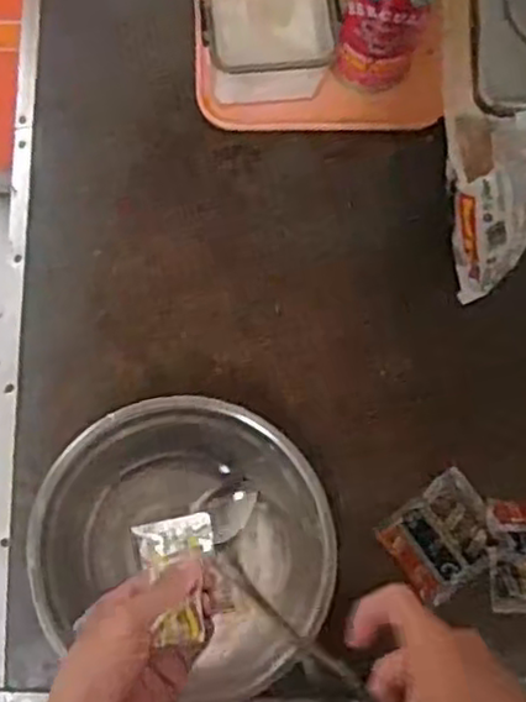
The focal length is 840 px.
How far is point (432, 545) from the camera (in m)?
0.651
